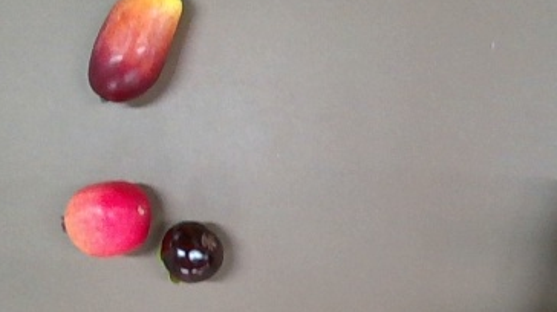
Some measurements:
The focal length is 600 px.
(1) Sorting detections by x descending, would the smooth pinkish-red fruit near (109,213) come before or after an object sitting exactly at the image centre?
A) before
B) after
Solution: B
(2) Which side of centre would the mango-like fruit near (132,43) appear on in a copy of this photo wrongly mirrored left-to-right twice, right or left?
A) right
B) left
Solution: B
